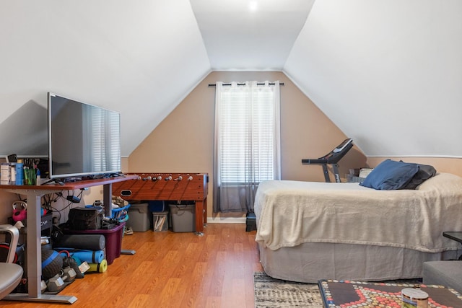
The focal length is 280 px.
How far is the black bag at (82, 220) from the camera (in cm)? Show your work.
Endpoints: (67, 219), (102, 219)
Actual size ≈ 35.6 cm
Apparent size = 102 - 67 = 35 px
Depth = focal length · actual size / apparent size = 280 · 35.6 / 35 = 284.8 cm
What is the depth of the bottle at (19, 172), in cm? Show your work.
Endpoints: (19, 160), (19, 185)
Actual size ≈ 19.6 cm
Apparent size = 185 - 160 = 25 px
Depth = focal length · actual size / apparent size = 280 · 19.6 / 25 = 219.5 cm
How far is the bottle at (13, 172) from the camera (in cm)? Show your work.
Endpoints: (13, 162), (12, 184)
Actual size ≈ 17.1 cm
Apparent size = √((13 - 12)² + (184 - 162)²) = 22 px
Depth = focal length · actual size / apparent size = 280 · 17.1 / 22 = 217.6 cm
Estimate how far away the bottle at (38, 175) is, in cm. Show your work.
Endpoints: (38, 168), (38, 185)
Actual size ≈ 13.1 cm
Apparent size = 185 - 168 = 17 px
Depth = focal length · actual size / apparent size = 280 · 13.1 / 17 = 215.8 cm
